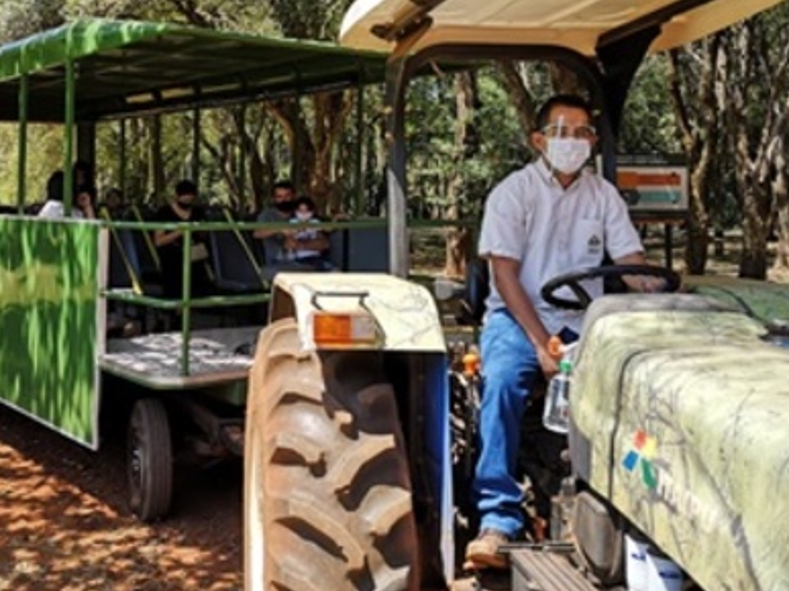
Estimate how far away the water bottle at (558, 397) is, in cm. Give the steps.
Endpoints: (561, 361), (559, 434)
True size ≈ 21.3 cm
Apparent size = sqrt((561 - 559)^2 + (434 - 361)^2) = 73 px
Focal length ≈ 1080 px
Depth = focal length * true size / apparent size = 1080 * 21.3 / 73 = 315.1 cm
